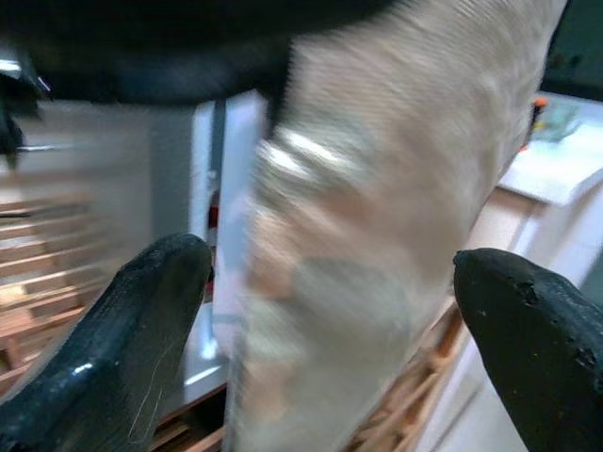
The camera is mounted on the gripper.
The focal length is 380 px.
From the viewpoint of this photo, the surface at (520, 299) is 7 cm away.
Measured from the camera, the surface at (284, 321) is 15 cm away.
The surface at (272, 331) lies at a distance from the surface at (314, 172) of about 7 cm.
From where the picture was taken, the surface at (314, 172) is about 13 cm away.
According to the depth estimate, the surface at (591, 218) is 83 cm from the camera.
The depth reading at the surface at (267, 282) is 15 cm.
